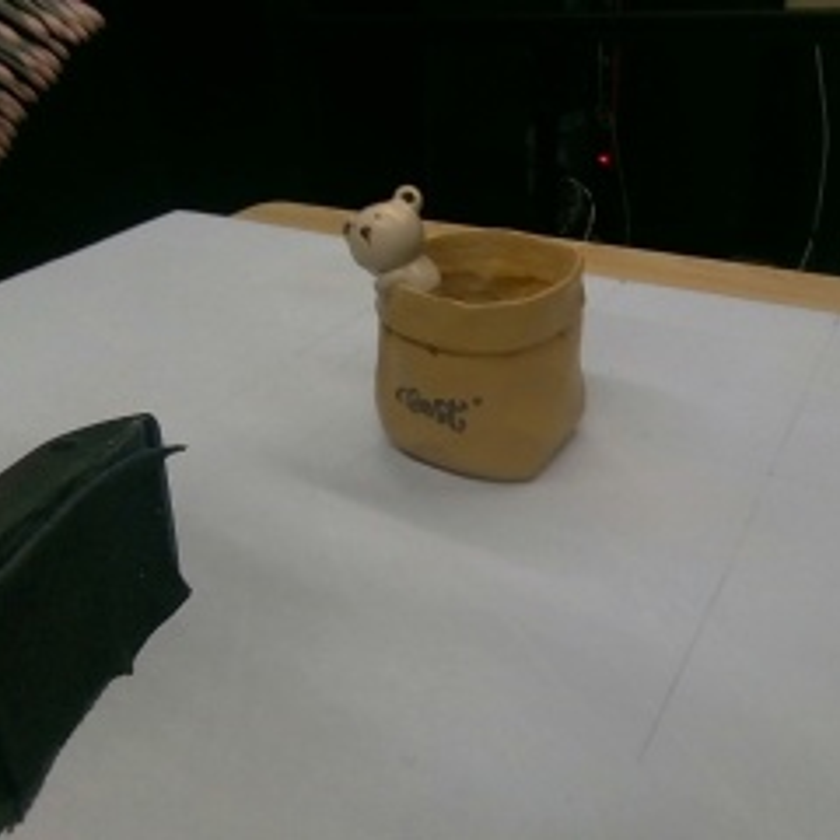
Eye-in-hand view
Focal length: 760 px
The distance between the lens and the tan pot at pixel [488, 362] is 26.4 centimetres.
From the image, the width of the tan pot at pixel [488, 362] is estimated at 7.5 centimetres.
